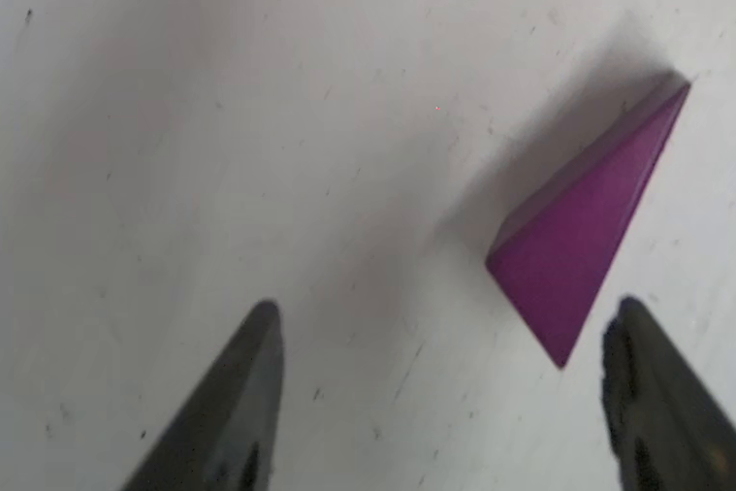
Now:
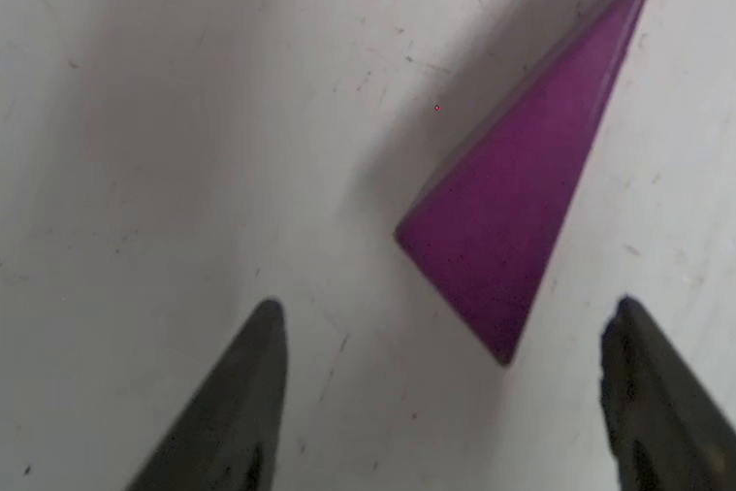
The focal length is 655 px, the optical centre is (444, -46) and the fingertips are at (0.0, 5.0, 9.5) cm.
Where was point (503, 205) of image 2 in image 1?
[567, 250]
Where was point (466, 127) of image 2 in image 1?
[532, 188]
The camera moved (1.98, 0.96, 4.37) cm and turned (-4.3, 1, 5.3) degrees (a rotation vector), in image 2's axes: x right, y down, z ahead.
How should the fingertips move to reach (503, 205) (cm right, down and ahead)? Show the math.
Match in image 1: (567, 250)
Lens distortion: small
Corrected for the turn = (567, 250) rotated by (4.3, -1, -5.3) degrees = (575, 180)
Disparity in x = 575 - 503 = 72 px
Pixels from centre = 575 - 444 = 131 px
Depth = (focal length · move right - pixels from centre · move ahead) / disparity = (655 · 1.98 - 131 · 4.37) / 72 = (1296.9 - 572.47) / 72 = 724.43 / 72 = 10.1 cm
Right of the camera ≈ 0.9 cm
Down from the camera ≈ 3.6 cm
From the fingertips = (right, down, depth) - fingertips = (0.9, 3.6, 10.1) - (0.0, 5.0, 9.5) = (0.9, -1.4, 0.6) cm
Between the fingers? maybe
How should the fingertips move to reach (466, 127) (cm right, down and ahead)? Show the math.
Match in image 1: (532, 188)
Lens distortion: small
Corrected for the turn = (532, 188) rotated by (4.3, -1, -5.3) degrees = (537, 125)
Disparity in x = 537 - 466 = 71 px
Pixels from centre = 537 - 444 = 93 px
Depth = (focal length · move right - pixels from centre · move ahead) / disparity = (655 · 1.98 - 93 · 4.37) / 71 = (1296.9 - 406.41) / 71 = 890.49 / 71 = 12.5 cm
Right of the camera ≈ 0.4 cm
Down from the camera ≈ 3.1 cm
From the fingertips = (right, down, depth) - fingertips = (0.4, 3.1, 12.5) - (0.0, 5.0, 9.5) = (0.4, -1.9, 3.0) cm
Between the fingers? no
